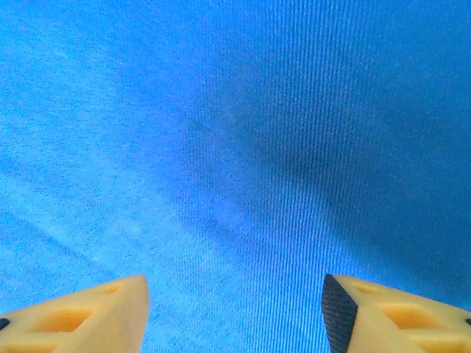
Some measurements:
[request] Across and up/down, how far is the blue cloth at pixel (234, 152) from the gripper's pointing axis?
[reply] 1 mm to the left, then 32 mm up
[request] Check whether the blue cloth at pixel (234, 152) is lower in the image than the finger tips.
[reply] No
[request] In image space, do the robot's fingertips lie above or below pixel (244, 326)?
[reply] Above
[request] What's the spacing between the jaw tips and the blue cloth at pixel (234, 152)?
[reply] Approx. 51 mm
